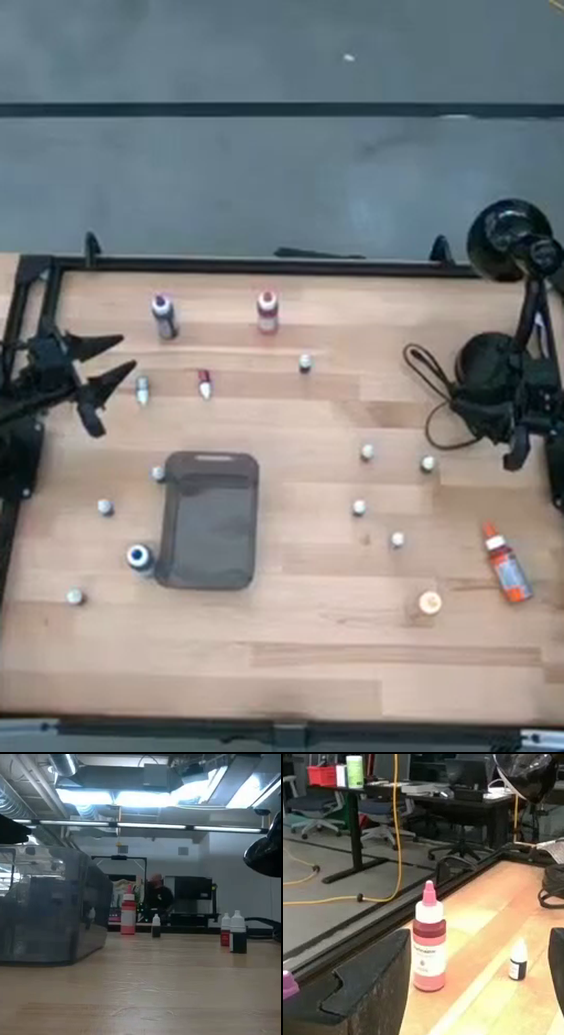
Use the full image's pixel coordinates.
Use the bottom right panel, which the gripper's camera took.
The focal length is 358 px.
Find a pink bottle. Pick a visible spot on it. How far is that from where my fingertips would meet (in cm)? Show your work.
Where the fingertips would meet: at (484, 945), depth ≈ 11.0 cm
Pink bottle: at (429, 942), depth ≈ 36.0 cm
Forward = object depth − fingertip depth = 36.0 − 11.0 = 25.0 cm
Right of the fingertips ≈ -3.3 cm
Down from the fingertips ≈ 4.1 cm
Straight-line distance = √(forward² + right² + down²) = √(25.0² + (-3.3)² + 4.1²) = 25.5 cm
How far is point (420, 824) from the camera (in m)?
4.193
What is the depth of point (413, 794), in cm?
217.9
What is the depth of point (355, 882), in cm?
293.2
